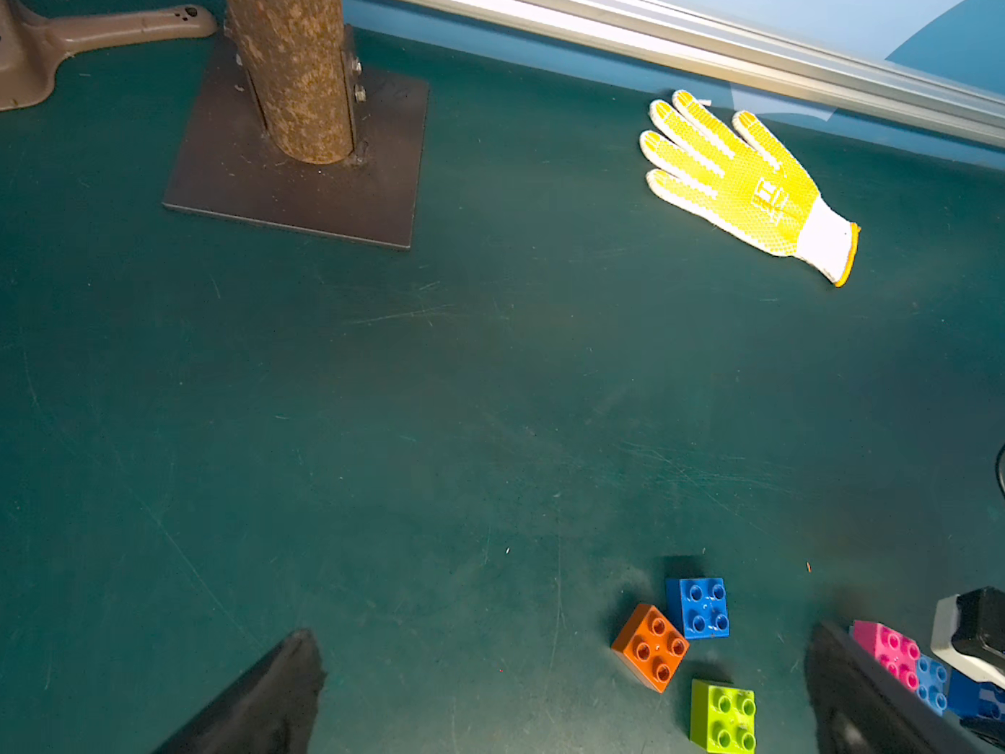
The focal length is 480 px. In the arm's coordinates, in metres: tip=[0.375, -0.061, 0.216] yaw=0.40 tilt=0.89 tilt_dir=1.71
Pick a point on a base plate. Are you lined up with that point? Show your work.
Base plate: at (353, 199)
Going straight down, the gripper lands at: (456, 576)
Offset right in the image ≈ -0.087 m
Offset up in the image ≈ 0.220 m
Image right, in the arm's axes = (cos(yaw), sin(yaw)) = (cos(0.40), sin(0.40)) = (0.921, 0.389)
Image up, in the arm's axes = (-sin(yaw), cos(yaw)) = (-0.389, 0.921)
Move = offset right × image right + offset up × image up = -0.087 × (0.921, 0.389) + 0.220 × (-0.389, 0.921) = (-0.166, 0.169) m
Goal = tip + move = (0.375, -0.061) + (-0.166, 0.169) = (0.209, 0.108) m
Length of the move = √((-0.166)² + 0.169²) = 0.237 m
Lined up (within 0.02 m)? 0.237 ≥ 0.02, so no
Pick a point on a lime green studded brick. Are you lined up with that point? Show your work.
Lime green studded brick: at (723, 707)
Going straight down, the gripper lands at: (456, 576)
Offset right in the image ≈ 0.157 m
Offset up in the image ≈ -0.066 m
Image right, in the arm's axes = (cos(yaw), sin(yaw)) = (cos(0.40), sin(0.40)) = (0.921, 0.389)
Image up, in the arm's axes = (-sin(yaw), cos(yaw)) = (-0.389, 0.921)
Move = offset right × image right + offset up × image up = 0.157 × (0.921, 0.389) + (-0.066) × (-0.389, 0.921) = (0.170, 0.000) m
Goal = tip + move = (0.375, -0.061) + (0.170, 0.000) = (0.545, -0.061) m
Length of the move = √(0.170² + 0.000²) = 0.170 m
Lined up (within 0.02 m)? 0.170 ≥ 0.02, so no
